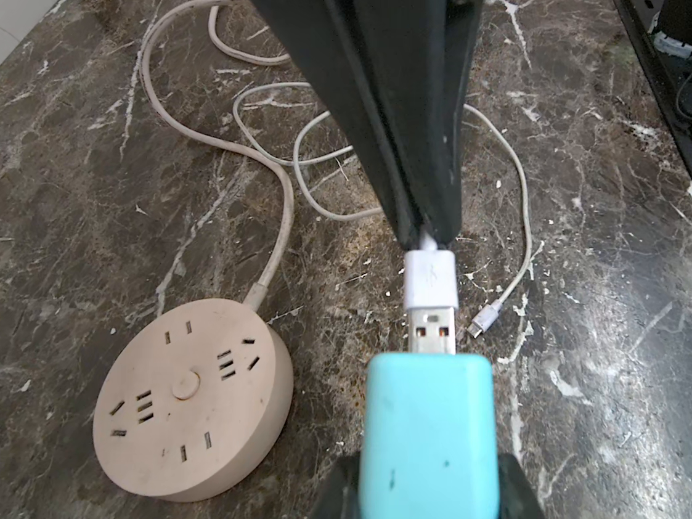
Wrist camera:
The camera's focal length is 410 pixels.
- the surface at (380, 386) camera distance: 8.3 cm
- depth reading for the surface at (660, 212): 25.9 cm
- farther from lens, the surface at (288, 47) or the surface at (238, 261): The surface at (238, 261)
